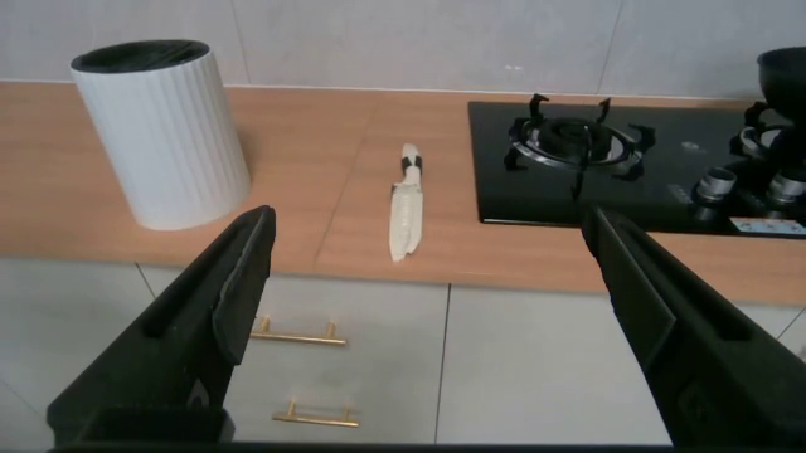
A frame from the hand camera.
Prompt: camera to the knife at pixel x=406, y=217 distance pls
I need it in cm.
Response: 52.4 centimeters

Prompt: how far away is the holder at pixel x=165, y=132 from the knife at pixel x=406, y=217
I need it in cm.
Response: 28.9 centimeters

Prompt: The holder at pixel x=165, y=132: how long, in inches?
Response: 9.0 inches

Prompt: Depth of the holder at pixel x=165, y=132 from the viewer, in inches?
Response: 17.5 inches

